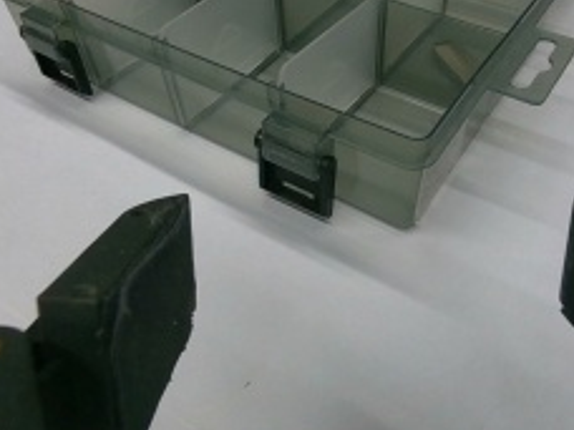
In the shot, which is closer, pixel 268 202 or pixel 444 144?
pixel 444 144

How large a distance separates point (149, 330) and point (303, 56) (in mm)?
113

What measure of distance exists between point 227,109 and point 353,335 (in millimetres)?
86

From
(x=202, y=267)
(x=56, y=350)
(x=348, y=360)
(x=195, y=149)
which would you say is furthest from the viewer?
(x=195, y=149)

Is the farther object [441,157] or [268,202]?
[268,202]

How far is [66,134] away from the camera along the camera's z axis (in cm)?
21.9

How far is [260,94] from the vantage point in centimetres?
16.7

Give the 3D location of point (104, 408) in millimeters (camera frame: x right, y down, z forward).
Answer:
(-22, 23, 69)

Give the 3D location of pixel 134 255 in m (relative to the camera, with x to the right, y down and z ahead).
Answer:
(-0.020, 0.005, 0.076)

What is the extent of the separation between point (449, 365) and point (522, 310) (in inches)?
1.14

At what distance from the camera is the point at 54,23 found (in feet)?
0.681

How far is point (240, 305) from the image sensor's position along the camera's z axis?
0.164m

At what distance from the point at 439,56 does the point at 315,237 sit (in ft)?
0.269

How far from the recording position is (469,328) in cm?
15.3

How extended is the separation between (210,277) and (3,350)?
0.350ft

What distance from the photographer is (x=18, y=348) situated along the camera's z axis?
6.4 centimetres

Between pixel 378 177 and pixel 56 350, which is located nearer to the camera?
pixel 56 350

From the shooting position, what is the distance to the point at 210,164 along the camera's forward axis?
202mm

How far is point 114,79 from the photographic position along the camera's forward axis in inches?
8.73

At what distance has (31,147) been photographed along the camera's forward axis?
0.215 m

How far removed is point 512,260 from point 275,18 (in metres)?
0.137

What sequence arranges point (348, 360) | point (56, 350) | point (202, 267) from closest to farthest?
point (56, 350) < point (348, 360) < point (202, 267)

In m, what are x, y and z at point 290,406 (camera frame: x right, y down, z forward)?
(0.001, 0.049, 0.143)
